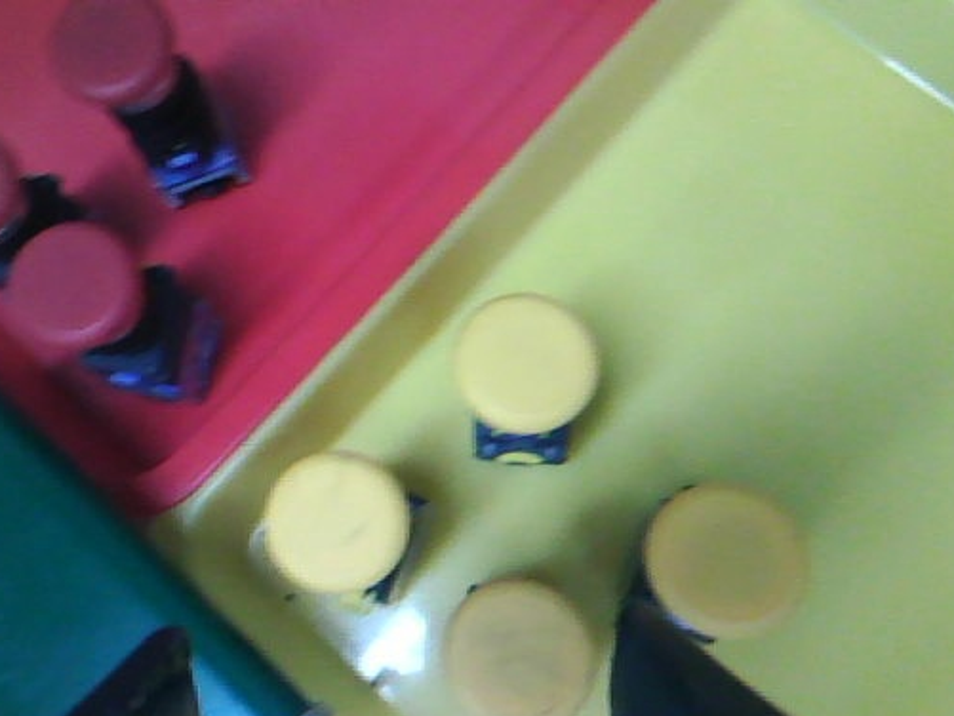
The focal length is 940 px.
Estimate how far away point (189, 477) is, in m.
0.30
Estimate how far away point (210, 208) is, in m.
0.35
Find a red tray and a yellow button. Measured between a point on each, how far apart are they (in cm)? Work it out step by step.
Red tray: at (376, 113), depth ≈ 34.6 cm
Yellow button: at (524, 357), depth ≈ 24.7 cm
Difference across the image ≈ 10.6 cm
Depth difference = 34.6 - 24.7 = 9.9 cm
Distance = √(difference across the image² + depth difference²) = √(10.6² + 9.9²) = 14.5 cm
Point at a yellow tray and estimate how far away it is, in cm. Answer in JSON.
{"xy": [770, 219], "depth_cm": 32.2}
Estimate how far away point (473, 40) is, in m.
0.35
